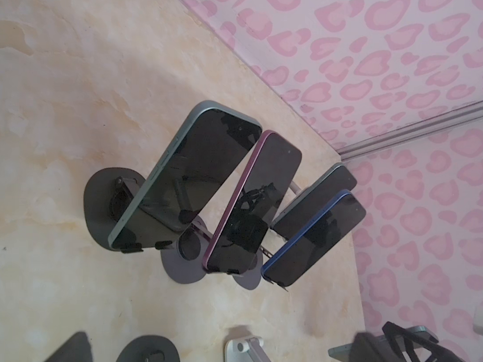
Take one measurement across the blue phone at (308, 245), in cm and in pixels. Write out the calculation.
Actual size ≈ 14.6 cm
Edge pixels: (271, 281), (356, 200)
Size in the image = sqrt((356 - 271)^2 + (281 - 200)^2) = 117 px
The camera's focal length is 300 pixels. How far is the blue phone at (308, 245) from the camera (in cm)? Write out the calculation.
Depth = focal length * actual size / size in the image = 300 * 14.6 / 117 = 37.4 cm
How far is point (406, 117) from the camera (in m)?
0.798
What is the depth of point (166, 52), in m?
0.424
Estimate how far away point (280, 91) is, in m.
0.716
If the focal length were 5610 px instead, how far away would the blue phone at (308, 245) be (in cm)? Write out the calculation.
Depth = focal length * actual size / size in the image = 5610 * 14.6 / 117 = 700.1 cm
